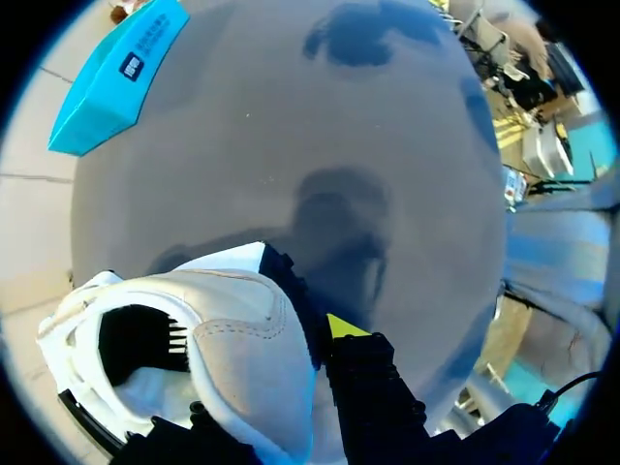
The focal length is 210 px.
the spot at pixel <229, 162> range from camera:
23 centimetres.
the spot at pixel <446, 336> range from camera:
23 centimetres.
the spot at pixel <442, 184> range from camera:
22 centimetres.
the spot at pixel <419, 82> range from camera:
21 centimetres.
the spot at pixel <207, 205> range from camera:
23 centimetres.
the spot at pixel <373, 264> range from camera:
23 centimetres.
